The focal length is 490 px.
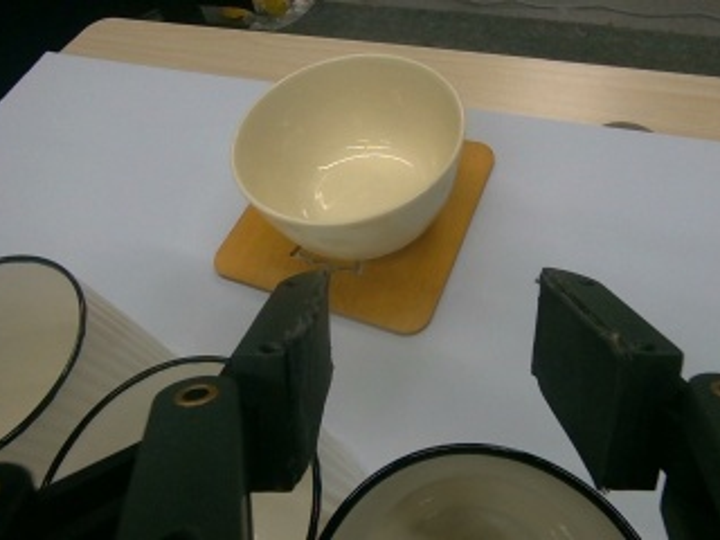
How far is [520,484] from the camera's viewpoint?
0.144 meters

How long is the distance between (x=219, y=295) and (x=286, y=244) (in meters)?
0.050

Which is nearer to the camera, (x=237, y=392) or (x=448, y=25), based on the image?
(x=237, y=392)

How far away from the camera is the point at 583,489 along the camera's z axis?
0.395 ft

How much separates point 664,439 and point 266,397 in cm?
5.8

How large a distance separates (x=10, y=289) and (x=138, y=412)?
0.095 meters

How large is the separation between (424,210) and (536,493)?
0.131 meters

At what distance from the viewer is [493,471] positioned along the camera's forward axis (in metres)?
0.142

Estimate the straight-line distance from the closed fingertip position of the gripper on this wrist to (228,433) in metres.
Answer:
0.060

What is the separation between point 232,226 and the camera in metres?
0.321

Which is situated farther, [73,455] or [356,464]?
[356,464]

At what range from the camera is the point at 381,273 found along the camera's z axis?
0.275m

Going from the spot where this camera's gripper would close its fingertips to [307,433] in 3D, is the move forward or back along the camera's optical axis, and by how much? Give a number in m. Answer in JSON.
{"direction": "back", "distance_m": 0.032}

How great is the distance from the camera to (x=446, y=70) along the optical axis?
1.303ft

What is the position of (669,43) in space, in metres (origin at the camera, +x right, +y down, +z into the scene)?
(0.844, -0.618, 1.275)

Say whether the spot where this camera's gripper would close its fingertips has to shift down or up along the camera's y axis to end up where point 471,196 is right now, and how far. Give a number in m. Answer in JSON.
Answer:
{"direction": "up", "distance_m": 0.051}

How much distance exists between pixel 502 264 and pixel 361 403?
10.8 cm

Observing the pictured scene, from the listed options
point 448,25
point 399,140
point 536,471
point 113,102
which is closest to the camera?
point 536,471

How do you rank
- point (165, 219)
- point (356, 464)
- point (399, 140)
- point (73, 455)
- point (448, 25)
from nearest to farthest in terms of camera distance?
point (73, 455), point (356, 464), point (399, 140), point (165, 219), point (448, 25)

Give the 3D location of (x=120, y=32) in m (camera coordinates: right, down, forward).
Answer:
(-0.248, -0.247, 0.520)

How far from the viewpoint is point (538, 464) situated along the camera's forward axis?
0.125 metres

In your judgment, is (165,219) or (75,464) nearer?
(75,464)

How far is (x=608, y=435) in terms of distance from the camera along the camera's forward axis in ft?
0.227

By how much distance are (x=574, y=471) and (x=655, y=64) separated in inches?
55.08

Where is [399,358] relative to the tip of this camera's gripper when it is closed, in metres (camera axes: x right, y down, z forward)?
(0.005, 0.039, 0.139)

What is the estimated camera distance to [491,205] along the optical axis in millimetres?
289

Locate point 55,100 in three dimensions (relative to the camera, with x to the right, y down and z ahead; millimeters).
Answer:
(-263, -147, 436)
